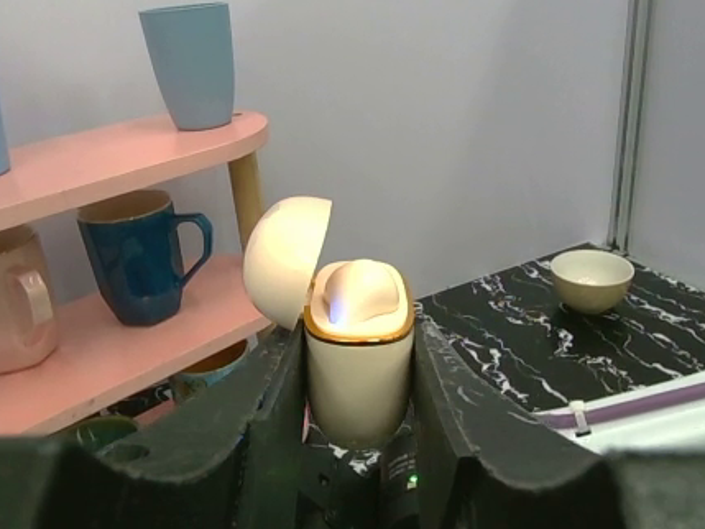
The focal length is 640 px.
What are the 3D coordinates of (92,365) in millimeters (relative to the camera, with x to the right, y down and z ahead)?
(-221, 86, 551)

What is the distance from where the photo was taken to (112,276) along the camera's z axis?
572 mm

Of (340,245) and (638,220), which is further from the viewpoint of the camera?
(638,220)

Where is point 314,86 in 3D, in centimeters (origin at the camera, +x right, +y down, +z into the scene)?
(-4.7, -22.4, 80.0)

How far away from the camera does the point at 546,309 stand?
94.4 cm

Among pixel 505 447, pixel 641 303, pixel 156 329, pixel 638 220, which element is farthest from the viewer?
pixel 638 220

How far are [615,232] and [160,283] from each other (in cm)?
86.7

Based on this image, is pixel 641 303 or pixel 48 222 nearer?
pixel 48 222

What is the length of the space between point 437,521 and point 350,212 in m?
0.817

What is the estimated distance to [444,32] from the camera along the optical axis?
85.4 centimetres

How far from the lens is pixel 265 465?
0.080 m

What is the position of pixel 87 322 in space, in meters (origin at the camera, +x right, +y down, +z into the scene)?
(-0.254, 0.056, 0.620)

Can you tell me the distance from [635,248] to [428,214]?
43.9cm

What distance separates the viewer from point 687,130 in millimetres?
975

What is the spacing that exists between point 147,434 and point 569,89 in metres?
1.029

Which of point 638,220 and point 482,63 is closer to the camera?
point 482,63

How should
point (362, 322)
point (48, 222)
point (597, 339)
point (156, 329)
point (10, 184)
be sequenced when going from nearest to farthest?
point (362, 322) < point (10, 184) < point (156, 329) < point (48, 222) < point (597, 339)

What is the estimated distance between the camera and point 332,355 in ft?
0.402

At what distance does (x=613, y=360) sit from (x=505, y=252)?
296 mm

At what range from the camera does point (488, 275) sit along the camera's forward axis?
41.82 inches

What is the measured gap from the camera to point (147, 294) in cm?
58.4

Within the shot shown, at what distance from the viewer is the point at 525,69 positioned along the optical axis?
0.939m
